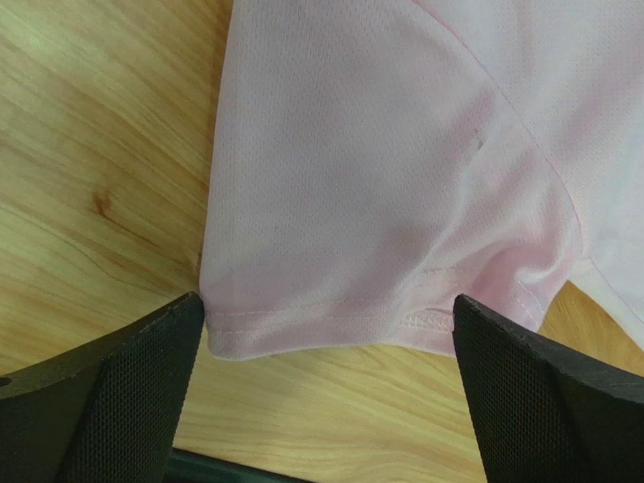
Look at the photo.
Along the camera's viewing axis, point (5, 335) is 14.3 centimetres out.
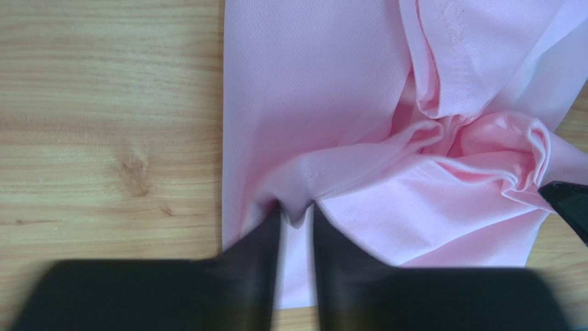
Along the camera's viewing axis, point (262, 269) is 8.1 centimetres out.
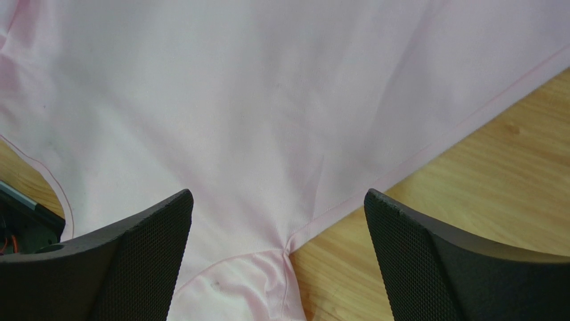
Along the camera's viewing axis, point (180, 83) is 25.3 centimetres out.
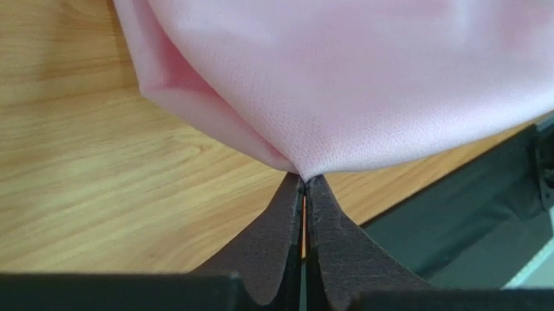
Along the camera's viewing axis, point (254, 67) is 17.3 centimetres out.
